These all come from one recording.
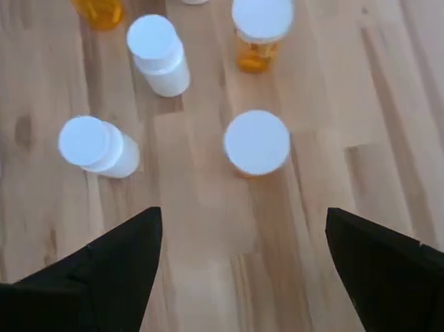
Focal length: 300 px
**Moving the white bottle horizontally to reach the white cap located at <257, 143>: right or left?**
Right

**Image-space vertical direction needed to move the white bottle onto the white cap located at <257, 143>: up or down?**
Down

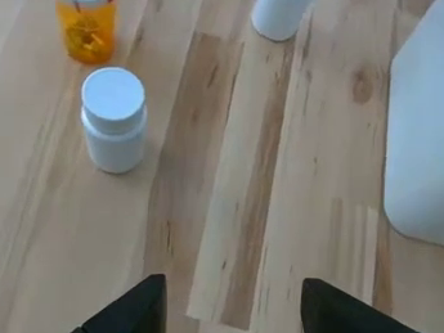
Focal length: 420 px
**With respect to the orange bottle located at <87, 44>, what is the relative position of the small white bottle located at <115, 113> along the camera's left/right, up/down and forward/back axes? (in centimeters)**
Right 3.5cm / down 7.0cm / back 6.8cm

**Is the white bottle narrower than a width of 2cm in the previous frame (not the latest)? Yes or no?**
No

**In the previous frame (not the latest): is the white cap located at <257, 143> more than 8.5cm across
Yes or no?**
No

